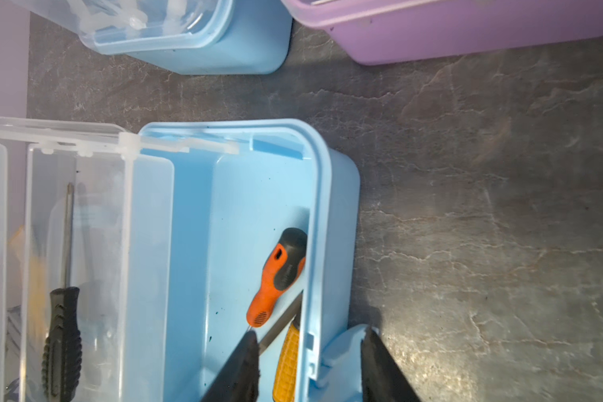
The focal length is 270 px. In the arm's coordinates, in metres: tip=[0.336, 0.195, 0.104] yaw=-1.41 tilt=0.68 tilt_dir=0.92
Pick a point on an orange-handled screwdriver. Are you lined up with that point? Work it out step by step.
Orange-handled screwdriver: pixel (285, 263)
Going straight down, the gripper lands at: (376, 280)
Gap right in the image ≈ -0.050 m
Gap up in the image ≈ 0.011 m
Image right, in the arm's axes = (cos(yaw), sin(yaw)) = (cos(-1.41), sin(-1.41)) = (0.160, -0.987)
Image up, in the arm's axes = (-sin(yaw), cos(yaw)) = (0.987, 0.160)
Move = gap right · image right + gap up · image up = -0.050 · (0.160, -0.987) + 0.011 · (0.987, 0.160) = (0.003, 0.051) m
Goal = tip + move = (0.336, 0.195) + (0.003, 0.051) = (0.339, 0.246) m
Distance to move = √(0.003² + 0.051²) = 0.051 m
Lined up (within 0.02 m)? 0.051 ≥ 0.02, so no
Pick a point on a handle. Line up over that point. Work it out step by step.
Handle: pixel (285, 379)
Going straight down, the gripper lands at: (376, 280)
Gap right in the image ≈ -0.059 m
Gap up in the image ≈ -0.067 m
Image right, in the arm's axes = (cos(yaw), sin(yaw)) = (cos(-1.41), sin(-1.41)) = (0.160, -0.987)
Image up, in the arm's axes = (-sin(yaw), cos(yaw)) = (0.987, 0.160)
Move = gap right · image right + gap up · image up = -0.059 · (0.160, -0.987) + (-0.067) · (0.987, 0.160) = (-0.076, 0.048) m
Goal = tip + move = (0.336, 0.195) + (-0.076, 0.048) = (0.260, 0.243) m
Distance to move = √((-0.076)² + 0.048²) = 0.090 m
Lined up before the move (within 0.02 m)? 0.090 ≥ 0.02, so no
